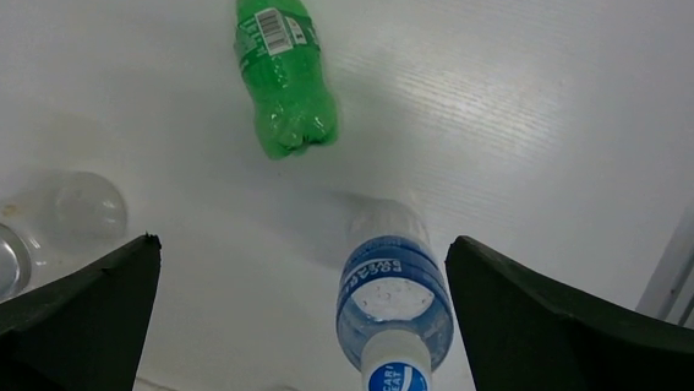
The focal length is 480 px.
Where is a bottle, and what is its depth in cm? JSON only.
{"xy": [276, 42], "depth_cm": 32.4}
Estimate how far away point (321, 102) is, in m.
0.334
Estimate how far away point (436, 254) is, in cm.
40.2
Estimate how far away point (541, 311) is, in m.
0.089
